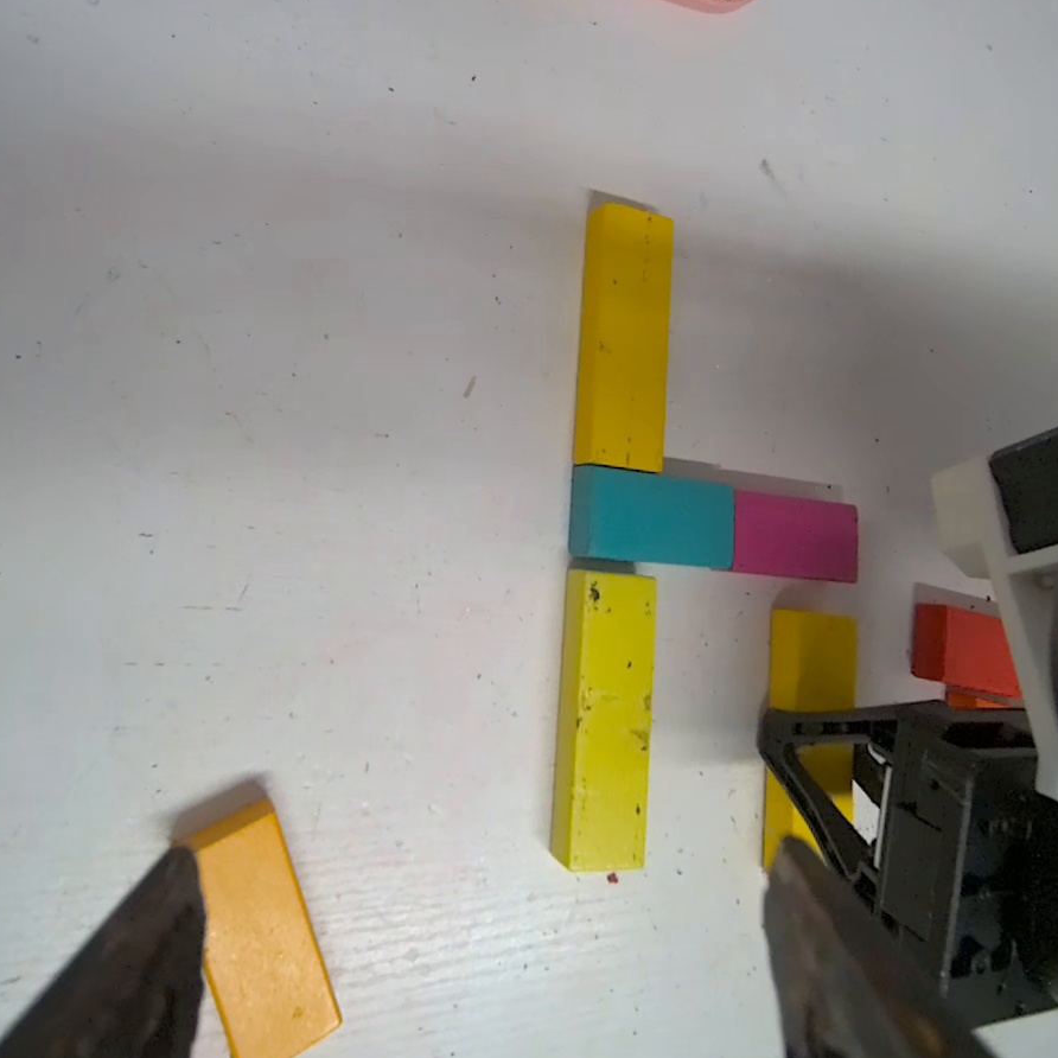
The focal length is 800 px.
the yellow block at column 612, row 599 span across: 3.2cm
